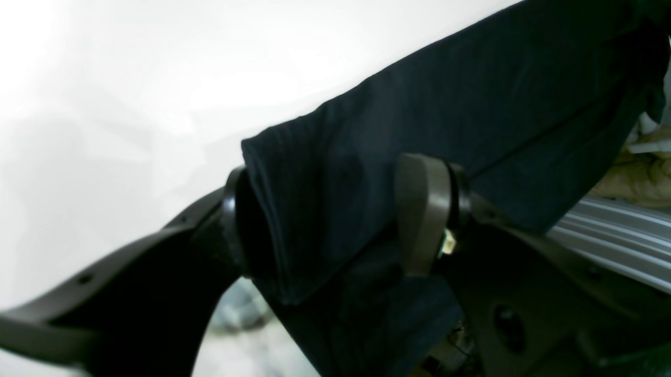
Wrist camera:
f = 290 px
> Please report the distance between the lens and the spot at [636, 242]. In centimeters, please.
In this image, the depth of the spot at [636, 242] is roughly 29.8 cm.
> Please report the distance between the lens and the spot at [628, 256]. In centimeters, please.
In this image, the depth of the spot at [628, 256] is roughly 29.5 cm.
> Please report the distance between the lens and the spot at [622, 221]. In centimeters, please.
In this image, the depth of the spot at [622, 221] is roughly 32.3 cm.
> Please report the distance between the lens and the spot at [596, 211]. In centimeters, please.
In this image, the depth of the spot at [596, 211] is roughly 34.8 cm.
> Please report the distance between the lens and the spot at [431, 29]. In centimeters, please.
In this image, the depth of the spot at [431, 29] is roughly 17.8 cm.
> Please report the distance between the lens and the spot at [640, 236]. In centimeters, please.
In this image, the depth of the spot at [640, 236] is roughly 30.0 cm.
